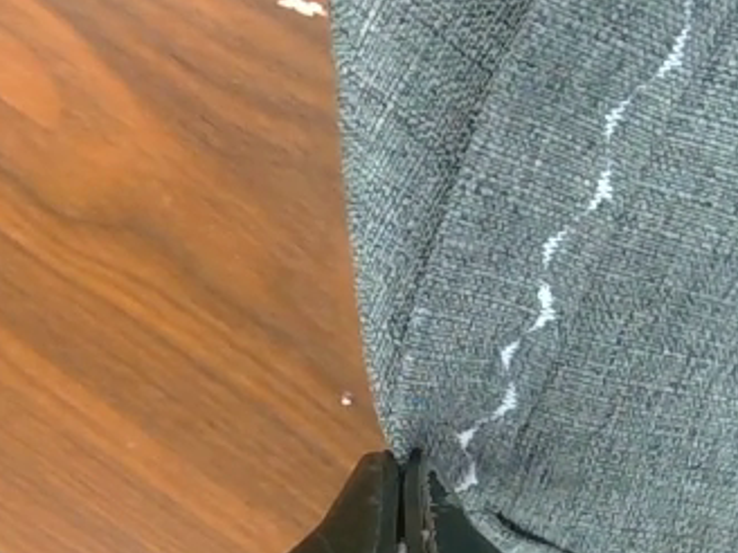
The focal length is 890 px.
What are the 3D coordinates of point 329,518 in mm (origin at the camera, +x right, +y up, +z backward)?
(-5, -30, -109)

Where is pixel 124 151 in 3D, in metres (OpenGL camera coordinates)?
(-0.052, 0.026, -0.195)

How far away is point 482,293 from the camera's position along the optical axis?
0.147 metres

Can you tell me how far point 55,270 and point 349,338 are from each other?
77 mm

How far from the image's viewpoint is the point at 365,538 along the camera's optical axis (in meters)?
0.100

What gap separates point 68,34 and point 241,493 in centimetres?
12.1

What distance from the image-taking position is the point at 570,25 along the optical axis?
0.429 ft

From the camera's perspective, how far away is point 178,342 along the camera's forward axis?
0.217 m

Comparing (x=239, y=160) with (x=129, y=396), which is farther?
(x=129, y=396)

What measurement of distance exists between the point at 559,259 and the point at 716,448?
5.1 centimetres

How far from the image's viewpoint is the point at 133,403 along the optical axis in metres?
0.234

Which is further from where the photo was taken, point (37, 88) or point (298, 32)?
point (37, 88)

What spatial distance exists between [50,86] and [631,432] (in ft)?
0.455

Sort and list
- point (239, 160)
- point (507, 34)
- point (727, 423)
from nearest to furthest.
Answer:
point (507, 34) < point (727, 423) < point (239, 160)

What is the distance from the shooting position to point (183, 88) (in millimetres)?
182

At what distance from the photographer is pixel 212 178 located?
0.622 feet

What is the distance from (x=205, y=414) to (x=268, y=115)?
0.280 ft

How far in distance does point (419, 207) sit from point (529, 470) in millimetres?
60

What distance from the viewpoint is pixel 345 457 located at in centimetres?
21.5

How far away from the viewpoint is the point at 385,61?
13.6cm

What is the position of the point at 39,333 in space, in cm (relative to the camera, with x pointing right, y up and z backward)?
(-8.6, -1.5, -23.4)

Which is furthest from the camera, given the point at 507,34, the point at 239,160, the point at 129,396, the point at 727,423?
the point at 129,396

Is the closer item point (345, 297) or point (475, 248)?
point (475, 248)
